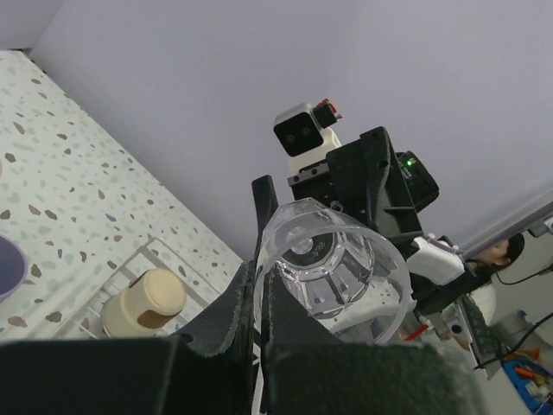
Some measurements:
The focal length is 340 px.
So how far away from us is the spot at [85, 117] in this picture? [millimeters] Estimated at 731 mm.
So how far away from us is the spot at [534, 284] in this picture? [millimeters] Estimated at 2309 mm.
So how far away from us is the spot at [48, 104] in this picture? [millimeters] Estimated at 665 mm.
So how far away from us is the spot at [247, 388] in this picture? [millimeters] Estimated at 64 mm.
So how far away from us is the spot at [181, 117] in this picture? [millimeters] Estimated at 783 mm.
So how far away from us is the spot at [427, 67] in this picture? [millimeters] Estimated at 686 mm.
